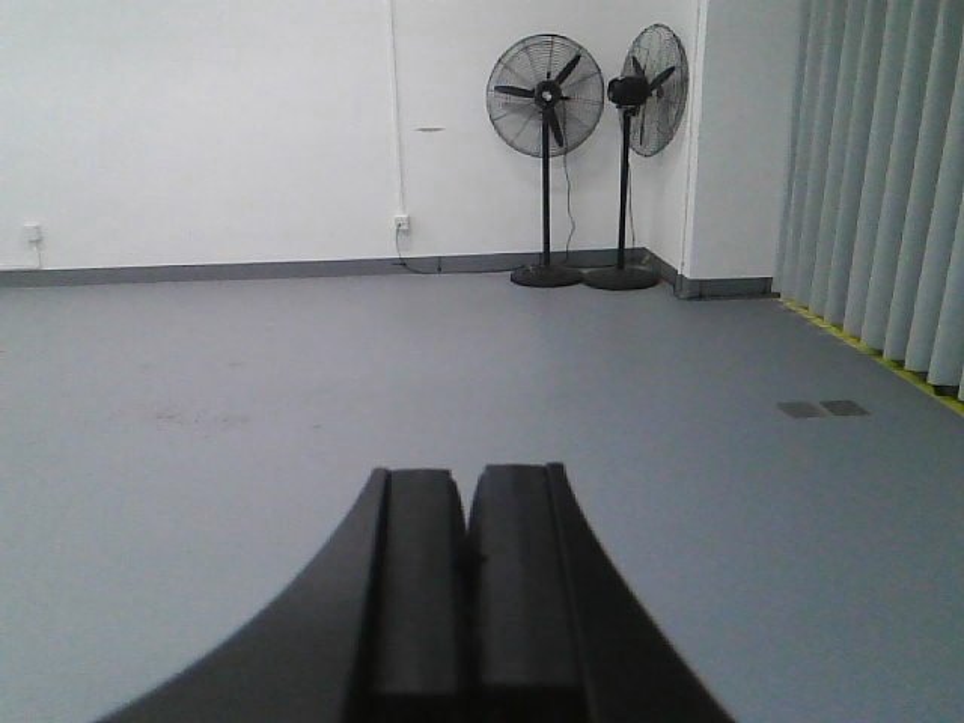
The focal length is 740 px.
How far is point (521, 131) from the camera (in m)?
4.091
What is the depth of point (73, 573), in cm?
170.9
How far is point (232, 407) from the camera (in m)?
2.604
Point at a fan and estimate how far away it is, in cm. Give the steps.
Pixel: (544, 91)
Endpoints: (544, 35), (544, 286)
Span in pixels = 286 - 35 = 251 px
Actual span ≈ 133.9 cm
Depth = focal length × actual span / span in pixels = 740 × 133.9 / 251 = 394.8 cm
